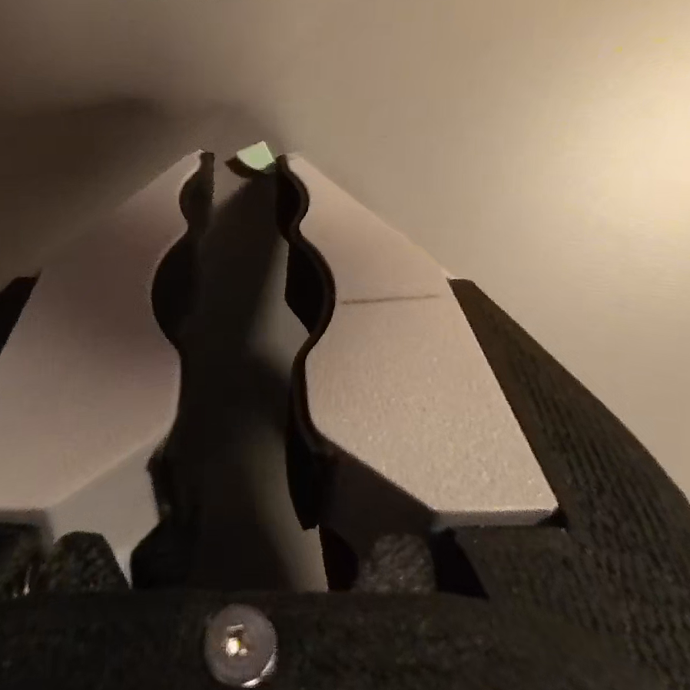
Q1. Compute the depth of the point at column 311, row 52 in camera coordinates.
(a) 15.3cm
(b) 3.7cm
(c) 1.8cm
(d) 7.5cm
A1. (a) 15.3cm

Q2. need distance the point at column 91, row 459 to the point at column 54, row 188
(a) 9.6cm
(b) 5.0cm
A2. (a) 9.6cm

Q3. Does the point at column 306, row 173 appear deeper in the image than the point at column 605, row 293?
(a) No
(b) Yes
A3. (a) No

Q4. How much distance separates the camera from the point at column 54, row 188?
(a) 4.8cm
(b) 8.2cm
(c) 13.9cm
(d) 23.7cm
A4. (c) 13.9cm

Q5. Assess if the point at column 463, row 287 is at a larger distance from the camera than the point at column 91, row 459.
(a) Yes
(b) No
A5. (a) Yes

